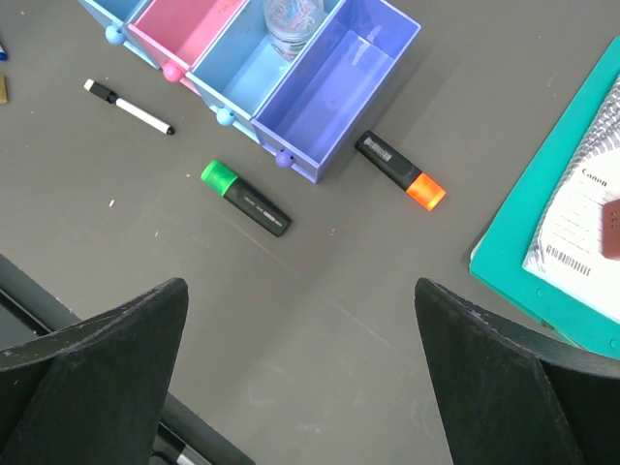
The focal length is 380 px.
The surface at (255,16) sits 37.5 centimeters from the camera.
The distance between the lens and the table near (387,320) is 39.9 centimeters.
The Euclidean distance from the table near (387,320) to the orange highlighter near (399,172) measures 15.4 centimeters.
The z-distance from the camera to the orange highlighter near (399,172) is 39.4 centimeters.
